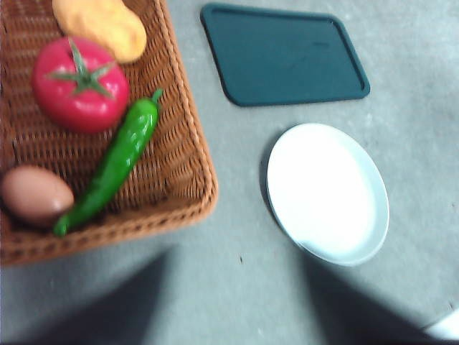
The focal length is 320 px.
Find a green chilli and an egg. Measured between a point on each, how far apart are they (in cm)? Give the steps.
Green chilli: at (115, 164), depth ≈ 31.0 cm
Egg: at (34, 194), depth ≈ 26.3 cm
Gap in the image plane ≈ 5.3 cm
Depth gap = 31.0 - 26.3 = 4.7 cm
Total distance = sqrt(gap in the image plane^2 + depth gap^2) = sqrt(5.3^2 + 4.7^2) = 7.1 cm
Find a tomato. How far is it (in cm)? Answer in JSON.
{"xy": [79, 85], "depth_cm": 27.8}
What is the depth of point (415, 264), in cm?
45.5
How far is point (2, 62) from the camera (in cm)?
32.6
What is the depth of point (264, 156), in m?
0.424
